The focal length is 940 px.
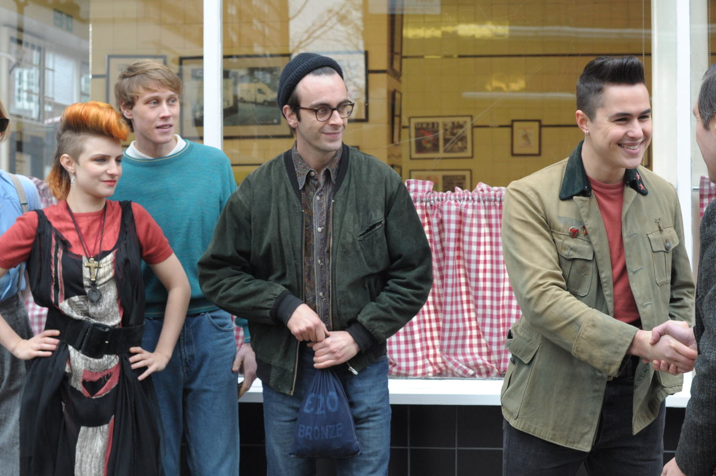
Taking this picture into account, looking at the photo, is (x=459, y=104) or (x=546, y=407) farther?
(x=459, y=104)

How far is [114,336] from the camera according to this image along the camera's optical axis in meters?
3.16

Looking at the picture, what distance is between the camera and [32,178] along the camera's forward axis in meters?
4.70

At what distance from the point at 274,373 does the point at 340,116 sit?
88cm

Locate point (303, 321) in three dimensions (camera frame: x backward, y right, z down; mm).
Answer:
(-2971, -171, 264)

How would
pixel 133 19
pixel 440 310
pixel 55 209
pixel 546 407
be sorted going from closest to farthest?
pixel 546 407 < pixel 55 209 < pixel 440 310 < pixel 133 19

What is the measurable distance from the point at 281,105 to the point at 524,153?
1816mm

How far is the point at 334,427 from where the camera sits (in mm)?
2967

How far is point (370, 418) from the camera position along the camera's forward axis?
315 cm

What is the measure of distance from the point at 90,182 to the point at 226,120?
1446 millimetres

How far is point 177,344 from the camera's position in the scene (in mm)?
3510

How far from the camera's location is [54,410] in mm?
3075

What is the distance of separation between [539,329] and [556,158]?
6.98 ft

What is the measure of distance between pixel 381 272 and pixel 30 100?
257 centimetres

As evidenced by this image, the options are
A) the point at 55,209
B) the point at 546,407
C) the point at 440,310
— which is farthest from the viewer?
the point at 440,310

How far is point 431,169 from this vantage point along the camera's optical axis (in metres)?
4.62

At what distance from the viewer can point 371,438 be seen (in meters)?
3.14

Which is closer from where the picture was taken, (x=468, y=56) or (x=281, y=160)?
(x=281, y=160)

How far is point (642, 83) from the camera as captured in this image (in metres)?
2.72

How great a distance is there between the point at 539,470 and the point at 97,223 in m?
1.68

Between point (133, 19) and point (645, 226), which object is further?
point (133, 19)

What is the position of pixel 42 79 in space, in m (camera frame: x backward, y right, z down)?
(-4.96, -1.61, -0.81)

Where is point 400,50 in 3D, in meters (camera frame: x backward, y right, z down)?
(-4.89, 0.22, -0.97)
